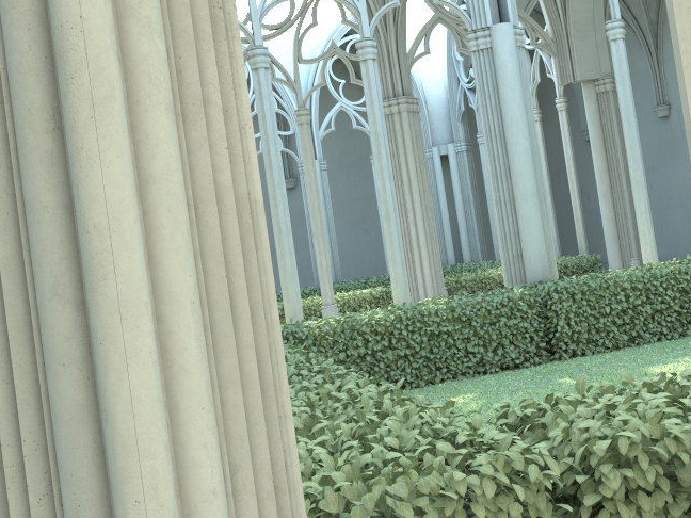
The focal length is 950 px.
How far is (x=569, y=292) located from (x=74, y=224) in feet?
29.5

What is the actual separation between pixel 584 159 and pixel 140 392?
25.9 meters

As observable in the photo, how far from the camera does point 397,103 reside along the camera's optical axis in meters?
15.7

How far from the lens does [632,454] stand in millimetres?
2840

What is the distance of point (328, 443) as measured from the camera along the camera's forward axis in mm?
3453

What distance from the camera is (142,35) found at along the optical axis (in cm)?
205

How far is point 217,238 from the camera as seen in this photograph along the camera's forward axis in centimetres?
217

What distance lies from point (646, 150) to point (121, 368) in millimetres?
22952

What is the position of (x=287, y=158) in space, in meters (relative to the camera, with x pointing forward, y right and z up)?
(28.18, -1.72, 3.00)

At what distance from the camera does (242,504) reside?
2.17m

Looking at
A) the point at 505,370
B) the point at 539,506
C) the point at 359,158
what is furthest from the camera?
the point at 359,158

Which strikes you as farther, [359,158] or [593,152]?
[359,158]

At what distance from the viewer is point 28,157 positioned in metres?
2.01

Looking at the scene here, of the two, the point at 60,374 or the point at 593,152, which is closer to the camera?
the point at 60,374

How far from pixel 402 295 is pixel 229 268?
8911 mm

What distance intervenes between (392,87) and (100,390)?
46.9 ft

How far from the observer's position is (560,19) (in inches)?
652

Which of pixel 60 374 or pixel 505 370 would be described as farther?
pixel 505 370

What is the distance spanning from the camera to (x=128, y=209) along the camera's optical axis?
1.96 metres

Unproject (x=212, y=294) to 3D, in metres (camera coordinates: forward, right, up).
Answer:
(2.17, -0.30, -0.08)

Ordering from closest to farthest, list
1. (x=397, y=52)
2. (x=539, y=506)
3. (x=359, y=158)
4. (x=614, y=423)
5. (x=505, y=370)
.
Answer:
(x=539, y=506), (x=614, y=423), (x=505, y=370), (x=397, y=52), (x=359, y=158)

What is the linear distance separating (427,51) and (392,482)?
13879 mm

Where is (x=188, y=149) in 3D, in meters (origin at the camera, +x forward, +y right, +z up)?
(2.16, -0.35, 0.25)
